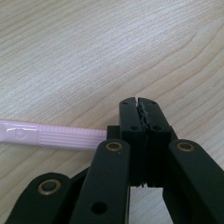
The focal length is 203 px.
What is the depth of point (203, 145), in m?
0.129
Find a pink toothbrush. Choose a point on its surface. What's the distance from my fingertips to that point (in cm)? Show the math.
Where the fingertips would meet: pixel (134, 115), depth ~ 11.2 cm
Pink toothbrush: pixel (17, 135), depth ~ 11.4 cm
Forward = object depth - fingertip depth = 11.4 - 11.2 = 0.2 cm
Right of the fingertips ~ -6.6 cm
Down from the fingertips ~ 1.1 cm
Straight-line distance = sqrt(forward**2 + right**2 + down**2) = sqrt(0.2**2 + (-6.6)**2 + 1.1**2) = 6.7 cm
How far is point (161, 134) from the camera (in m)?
0.078
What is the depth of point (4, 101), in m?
0.114
